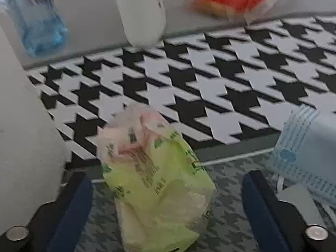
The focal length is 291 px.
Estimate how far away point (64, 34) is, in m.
0.28
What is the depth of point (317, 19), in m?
0.24
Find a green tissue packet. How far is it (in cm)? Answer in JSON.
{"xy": [159, 187], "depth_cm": 12.5}
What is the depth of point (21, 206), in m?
0.12
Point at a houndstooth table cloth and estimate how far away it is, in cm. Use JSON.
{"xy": [258, 74], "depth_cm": 20.3}
